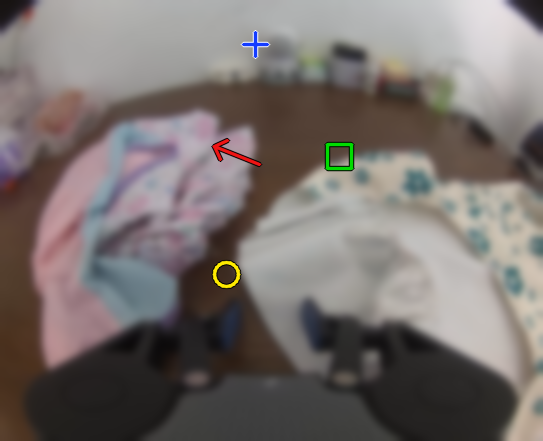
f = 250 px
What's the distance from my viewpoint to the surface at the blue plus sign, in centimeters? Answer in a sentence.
From the lens, the surface at the blue plus sign is about 42.6cm away.
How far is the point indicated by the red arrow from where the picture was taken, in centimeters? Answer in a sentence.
Relative to the camera, the point indicated by the red arrow sits at a depth of 27.1cm.
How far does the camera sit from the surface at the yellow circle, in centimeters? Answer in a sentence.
The estimated depth of the surface at the yellow circle from the camera is 18.5cm.
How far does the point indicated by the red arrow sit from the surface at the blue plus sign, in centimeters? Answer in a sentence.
The vector from the surface at the blue plus sign to the point indicated by the red arrow has a length of 36.2cm.
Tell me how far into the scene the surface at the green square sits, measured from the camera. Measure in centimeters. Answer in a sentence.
Seen from the camera, the surface at the green square lies at a depth of 28.2cm.
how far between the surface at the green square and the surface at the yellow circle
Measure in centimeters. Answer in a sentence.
The surface at the yellow circle lies at a distance from the surface at the green square of about 19.7cm.
